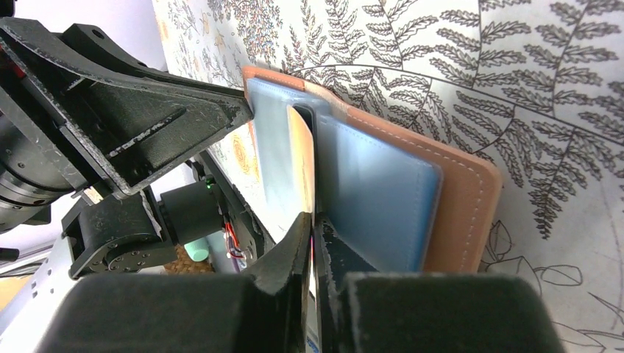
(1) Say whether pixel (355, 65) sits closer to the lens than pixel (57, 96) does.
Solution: yes
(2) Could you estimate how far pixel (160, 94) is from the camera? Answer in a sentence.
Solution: Pixel (160, 94) is at a depth of 0.171 m.
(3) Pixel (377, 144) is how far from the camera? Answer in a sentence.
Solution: In camera coordinates, pixel (377, 144) has a depth of 0.114 m.
